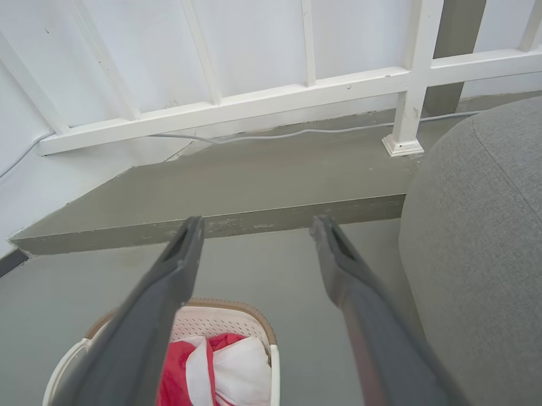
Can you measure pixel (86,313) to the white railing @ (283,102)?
Roughly 60.8 cm

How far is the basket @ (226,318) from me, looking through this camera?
Roughly 40.1 cm

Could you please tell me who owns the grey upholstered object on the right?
I can't tell from the photo.

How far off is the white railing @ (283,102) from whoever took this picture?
Roughly 55.9 cm

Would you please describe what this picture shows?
An open gripper is above a grey floor with a light basket of red and white fabric, beside a rounded grey upholstered object and a raised grey ledge with a white railing.

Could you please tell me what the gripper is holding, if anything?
Nothing; the gripper is empty.

